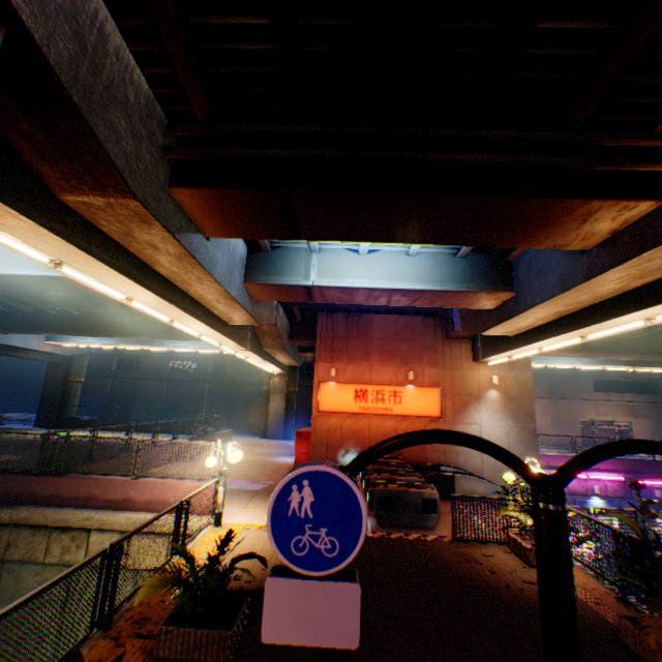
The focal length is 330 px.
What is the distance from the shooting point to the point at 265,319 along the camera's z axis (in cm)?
1561

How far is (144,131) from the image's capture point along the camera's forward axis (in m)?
5.80

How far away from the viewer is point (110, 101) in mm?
4941

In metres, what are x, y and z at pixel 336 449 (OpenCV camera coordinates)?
(0.31, 6.42, 17.95)

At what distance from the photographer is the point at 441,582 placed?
6914 millimetres

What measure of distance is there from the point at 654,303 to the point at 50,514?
1731 centimetres

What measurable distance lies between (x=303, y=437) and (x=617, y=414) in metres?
45.0

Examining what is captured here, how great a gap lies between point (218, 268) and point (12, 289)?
442 inches

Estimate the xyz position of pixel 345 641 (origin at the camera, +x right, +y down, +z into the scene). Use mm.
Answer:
(77, 1586, 1688)

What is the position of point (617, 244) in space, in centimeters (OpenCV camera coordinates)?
(635, -192, 735)

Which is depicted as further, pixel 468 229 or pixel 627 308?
pixel 627 308

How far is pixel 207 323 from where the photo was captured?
40.8 ft

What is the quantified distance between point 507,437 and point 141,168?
64.5 ft

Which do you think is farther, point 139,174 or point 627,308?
point 627,308

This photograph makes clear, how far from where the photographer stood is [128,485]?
10289mm

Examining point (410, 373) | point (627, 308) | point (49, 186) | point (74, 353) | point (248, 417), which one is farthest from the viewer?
point (248, 417)

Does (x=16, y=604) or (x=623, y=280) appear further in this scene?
(x=623, y=280)

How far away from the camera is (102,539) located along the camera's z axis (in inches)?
385

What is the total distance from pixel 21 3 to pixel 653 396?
6008 cm

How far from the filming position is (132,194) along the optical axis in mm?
5625

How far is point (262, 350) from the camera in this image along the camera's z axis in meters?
21.3

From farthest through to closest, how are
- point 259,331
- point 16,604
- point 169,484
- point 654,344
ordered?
point 654,344, point 259,331, point 169,484, point 16,604

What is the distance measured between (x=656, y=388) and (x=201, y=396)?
59.0 meters
